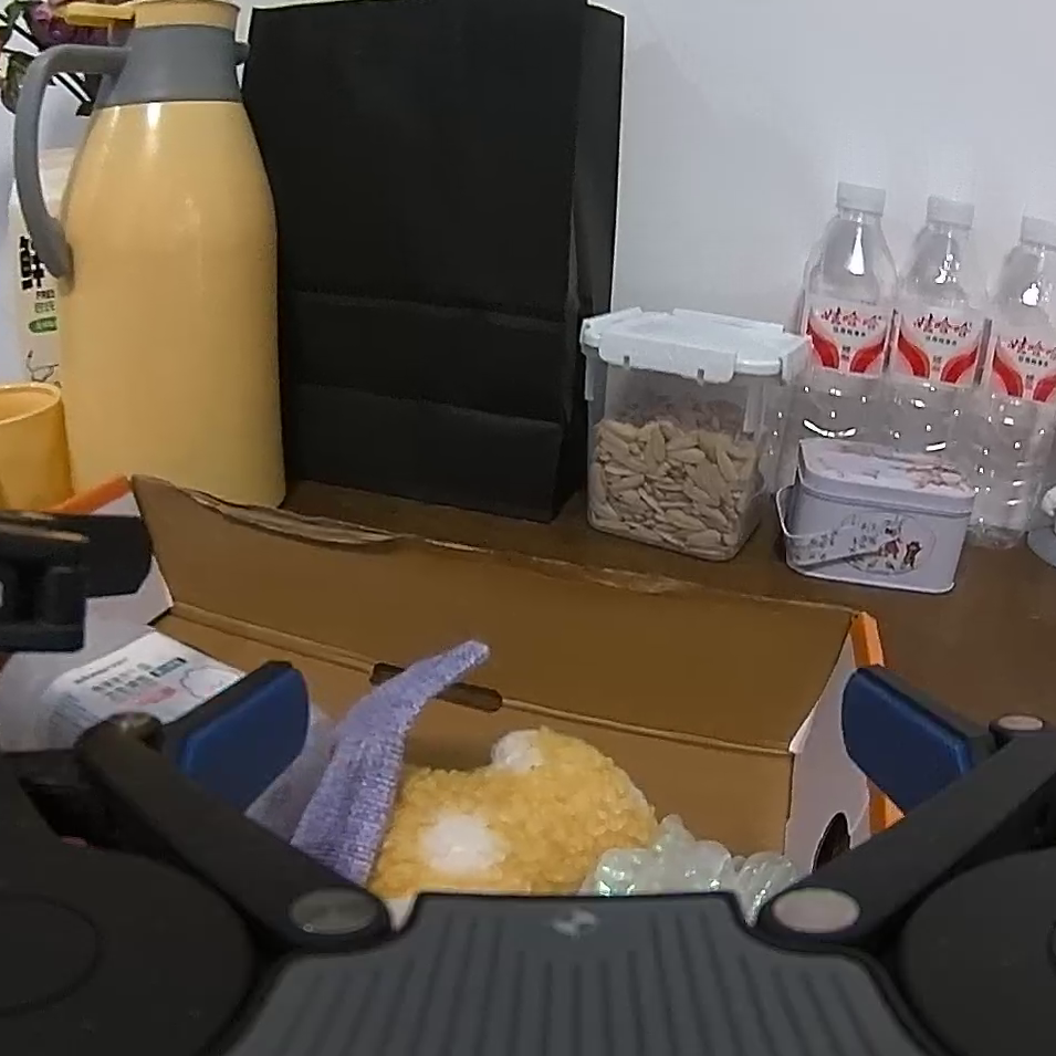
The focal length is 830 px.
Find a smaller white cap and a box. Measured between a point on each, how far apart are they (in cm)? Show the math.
Smaller white cap: at (855, 198), depth ≈ 48.5 cm
Box: at (689, 393), depth ≈ 44.5 cm
Difference across the image ≈ 17.6 cm
Depth difference = 48.5 - 44.5 = 4.0 cm
Total distance = sqrt(difference across the image^2 + depth difference^2) = sqrt(17.6^2 + 4.0^2) = 18.0 cm
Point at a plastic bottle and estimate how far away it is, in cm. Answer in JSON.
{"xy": [1033, 313], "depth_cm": 46.6}
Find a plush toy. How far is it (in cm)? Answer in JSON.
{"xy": [530, 822], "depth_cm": 19.8}
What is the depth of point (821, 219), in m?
0.524
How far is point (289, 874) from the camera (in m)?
0.060
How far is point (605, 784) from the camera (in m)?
0.219
